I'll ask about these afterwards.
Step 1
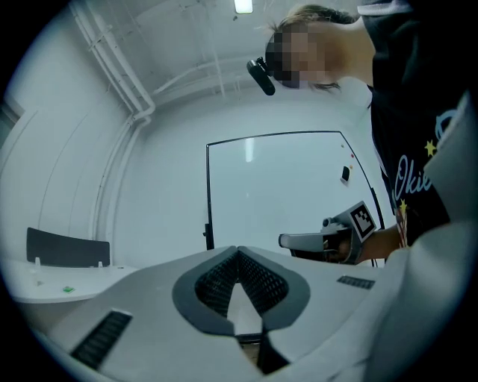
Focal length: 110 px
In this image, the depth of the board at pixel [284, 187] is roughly sixty-one centimetres.
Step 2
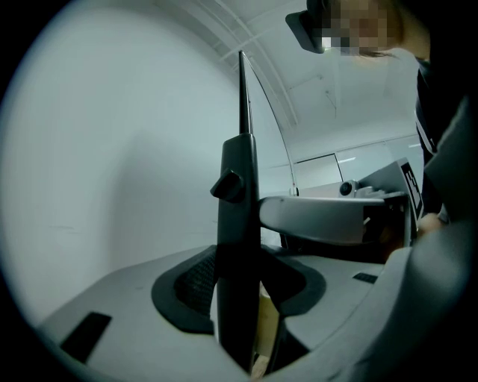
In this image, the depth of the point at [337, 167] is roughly one hundred eighty-two centimetres.
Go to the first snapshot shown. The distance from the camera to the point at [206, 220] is ninety-three centimetres.
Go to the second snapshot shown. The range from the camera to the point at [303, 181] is two hundred twenty-three centimetres.
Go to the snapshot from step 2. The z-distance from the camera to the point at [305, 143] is two hundred eighteen centimetres.
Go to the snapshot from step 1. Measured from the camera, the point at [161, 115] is one hundred sixty-two centimetres away.
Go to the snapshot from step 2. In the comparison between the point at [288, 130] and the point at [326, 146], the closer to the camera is the point at [326, 146].
